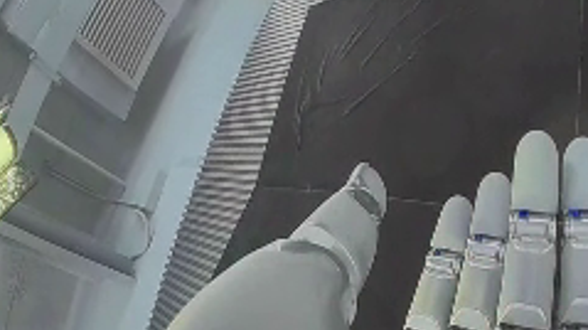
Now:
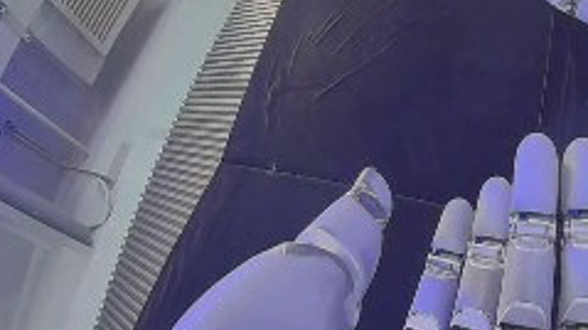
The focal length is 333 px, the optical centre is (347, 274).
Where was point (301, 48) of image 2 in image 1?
[328, 63]
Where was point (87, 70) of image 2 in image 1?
[119, 106]
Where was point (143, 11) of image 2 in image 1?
[170, 43]
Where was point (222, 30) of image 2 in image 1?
[248, 55]
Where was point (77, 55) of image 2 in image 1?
[108, 92]
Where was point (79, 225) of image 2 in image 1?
[121, 256]
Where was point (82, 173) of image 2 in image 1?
[121, 206]
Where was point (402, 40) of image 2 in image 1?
[429, 45]
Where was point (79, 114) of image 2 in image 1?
[115, 149]
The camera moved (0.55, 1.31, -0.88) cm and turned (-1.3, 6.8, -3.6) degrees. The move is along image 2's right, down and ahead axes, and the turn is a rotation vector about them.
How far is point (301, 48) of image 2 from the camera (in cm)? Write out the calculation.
Same point in image 1: (328, 63)
Lens distortion: too large to triangulate
Depth by eye: about 106.8 cm
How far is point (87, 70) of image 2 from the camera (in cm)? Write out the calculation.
Same point in image 1: (119, 106)
Lens distortion: too large to triangulate
Depth by eye: about 172.7 cm
